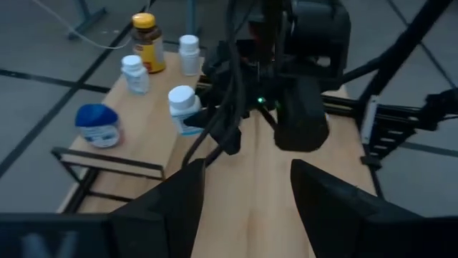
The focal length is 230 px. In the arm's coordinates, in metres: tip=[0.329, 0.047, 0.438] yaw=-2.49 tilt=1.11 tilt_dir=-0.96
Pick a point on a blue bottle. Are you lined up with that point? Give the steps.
Blue bottle: at (97, 124)
Where the gripper would land if lowered vertically: below the picture
Offset right in the picture ≈ -0.226 m
Offset up in the picture ≈ 0.223 m
Picture right, in the arm's axes = (cos(yaw), sin(yaw)) = (cos(-2.49), sin(-2.49)) = (-0.795, -0.606)
Picture up, in the arm's axes = (-sin(yaw), cos(yaw)) = (0.606, -0.795)
Move = offset right × picture right + offset up × picture up = -0.226 × (-0.795, -0.606) + 0.223 × (0.606, -0.795) = (0.315, -0.040) m
Goal = tip + move = (0.329, 0.047) + (0.315, -0.040) = (0.644, 0.007) m
Length of the move = √(0.315² + (-0.040)²) = 0.318 m
Lined up (within 0.02 m)? 0.318 ≥ 0.02, so no
